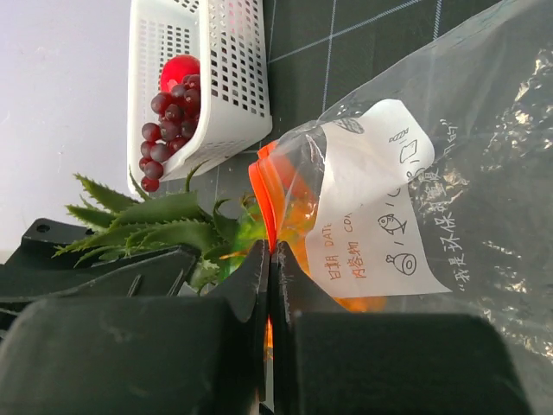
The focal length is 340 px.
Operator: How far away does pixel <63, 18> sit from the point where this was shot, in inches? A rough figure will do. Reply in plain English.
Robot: The depth is 26 inches.
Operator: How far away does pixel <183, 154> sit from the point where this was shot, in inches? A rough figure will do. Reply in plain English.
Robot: The depth is 13 inches.
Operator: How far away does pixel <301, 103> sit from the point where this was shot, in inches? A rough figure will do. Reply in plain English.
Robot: The depth is 14 inches.
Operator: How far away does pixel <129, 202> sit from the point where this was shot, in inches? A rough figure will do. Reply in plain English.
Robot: The depth is 7 inches.
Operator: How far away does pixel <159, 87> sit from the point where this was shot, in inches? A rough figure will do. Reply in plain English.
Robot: The depth is 21 inches.
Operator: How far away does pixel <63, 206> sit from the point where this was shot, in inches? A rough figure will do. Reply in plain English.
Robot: The depth is 28 inches.
